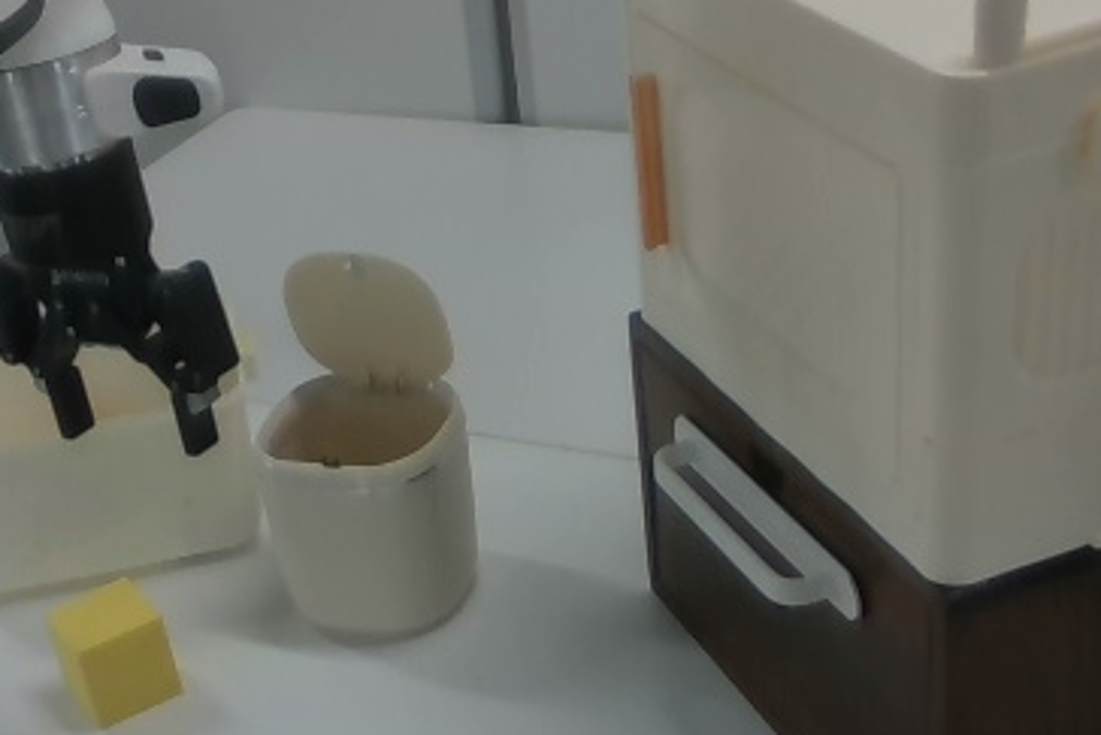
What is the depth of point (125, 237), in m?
0.925
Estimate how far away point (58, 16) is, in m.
0.866
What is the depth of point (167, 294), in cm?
91.9
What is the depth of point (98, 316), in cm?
94.4
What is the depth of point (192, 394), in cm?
95.3
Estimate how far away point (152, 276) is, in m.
0.930
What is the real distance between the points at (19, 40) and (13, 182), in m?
0.078
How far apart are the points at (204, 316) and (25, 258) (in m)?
0.094
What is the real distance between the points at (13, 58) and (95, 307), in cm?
13.4
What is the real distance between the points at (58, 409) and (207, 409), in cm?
10.1
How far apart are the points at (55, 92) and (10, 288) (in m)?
0.147
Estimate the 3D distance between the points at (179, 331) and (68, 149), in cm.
10.4
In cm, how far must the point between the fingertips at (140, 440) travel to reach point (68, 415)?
4.7
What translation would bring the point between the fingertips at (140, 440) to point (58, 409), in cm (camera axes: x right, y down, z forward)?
-4.6, -1.7, 0.8
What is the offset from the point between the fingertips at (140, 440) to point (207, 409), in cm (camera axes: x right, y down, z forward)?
4.2, -1.4, -4.2
